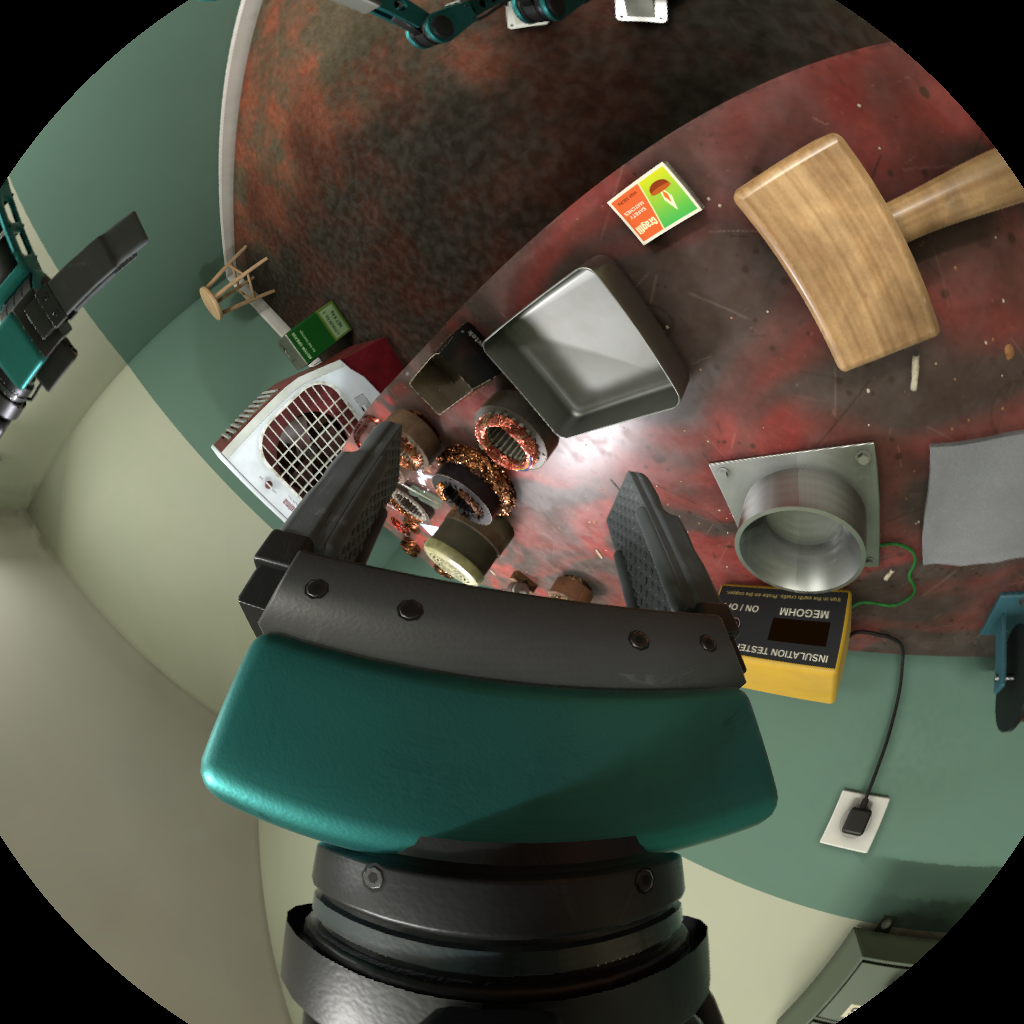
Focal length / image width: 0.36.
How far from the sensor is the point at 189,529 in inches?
71.52

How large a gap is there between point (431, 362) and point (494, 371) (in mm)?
123

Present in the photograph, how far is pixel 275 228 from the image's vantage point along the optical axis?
1.331 meters

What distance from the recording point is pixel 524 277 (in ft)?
0.911

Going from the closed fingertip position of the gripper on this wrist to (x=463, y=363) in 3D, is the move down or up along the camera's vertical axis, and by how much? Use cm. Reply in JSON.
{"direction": "up", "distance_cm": 13.8}

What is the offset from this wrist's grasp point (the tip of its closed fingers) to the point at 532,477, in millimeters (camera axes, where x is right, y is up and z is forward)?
(31, 36, 396)

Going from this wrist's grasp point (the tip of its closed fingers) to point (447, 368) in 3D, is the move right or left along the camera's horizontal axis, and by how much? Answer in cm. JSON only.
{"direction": "left", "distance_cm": 8.4}

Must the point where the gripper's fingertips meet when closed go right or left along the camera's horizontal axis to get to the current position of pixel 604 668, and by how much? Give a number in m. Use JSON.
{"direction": "right", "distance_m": 0.016}

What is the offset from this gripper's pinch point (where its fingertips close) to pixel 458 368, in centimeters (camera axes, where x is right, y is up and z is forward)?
(-5.5, 13.2, 20.2)

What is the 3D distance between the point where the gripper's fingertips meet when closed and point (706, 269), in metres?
0.205

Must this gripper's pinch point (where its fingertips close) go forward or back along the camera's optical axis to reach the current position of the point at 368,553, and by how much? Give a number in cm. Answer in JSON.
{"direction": "back", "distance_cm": 4.0}

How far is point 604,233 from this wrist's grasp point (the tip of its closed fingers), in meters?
0.208

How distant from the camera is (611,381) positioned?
32.2cm

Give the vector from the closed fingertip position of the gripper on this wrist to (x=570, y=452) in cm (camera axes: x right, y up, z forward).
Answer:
(7.3, 5.9, 29.6)

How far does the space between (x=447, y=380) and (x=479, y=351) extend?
111 millimetres

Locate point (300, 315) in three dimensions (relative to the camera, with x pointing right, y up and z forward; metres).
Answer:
(-1.471, 1.366, 1.987)

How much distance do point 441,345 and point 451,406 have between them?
0.080m

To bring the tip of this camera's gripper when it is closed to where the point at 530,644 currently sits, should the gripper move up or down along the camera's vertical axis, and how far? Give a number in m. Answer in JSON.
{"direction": "down", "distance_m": 0.039}

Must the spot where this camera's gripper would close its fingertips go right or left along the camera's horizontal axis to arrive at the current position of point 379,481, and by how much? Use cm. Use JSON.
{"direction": "left", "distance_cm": 4.2}

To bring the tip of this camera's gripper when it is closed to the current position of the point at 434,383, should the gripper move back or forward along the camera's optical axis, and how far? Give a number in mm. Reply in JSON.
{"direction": "forward", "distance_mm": 296}
